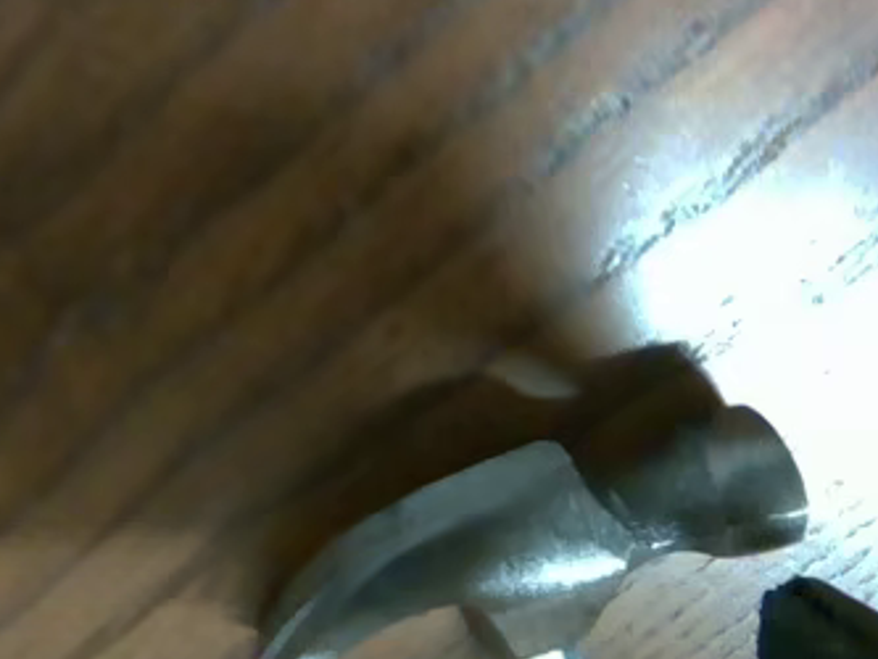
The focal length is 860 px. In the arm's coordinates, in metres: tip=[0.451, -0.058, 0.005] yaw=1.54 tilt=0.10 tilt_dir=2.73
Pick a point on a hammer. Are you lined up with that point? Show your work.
Hammer: at (515, 541)
Going straight down, the gripper lands at: (333, 566)
Offset right in the image ≈ 0.020 m
Offset up in the image ≈ 0.008 m
Image right, in the arm's axes = (cos(yaw), sin(yaw)) = (cos(1.54), sin(1.54)) = (0.031, 1.000)
Image up, in the arm's axes = (-sin(yaw), cos(yaw)) = (-1.000, 0.031)
Move = offset right × image right + offset up × image up = 0.020 × (0.031, 1.000) + 0.008 × (-1.000, 0.031) = (-0.007, 0.020) m
New position = tip + move = (0.451, -0.058) + (-0.007, 0.020) = (0.444, -0.038) m
Length of the move = √((-0.007)² + 0.020²) = 0.021 m
Lined up (within 0.02 m)? 0.021 ≥ 0.02, so no
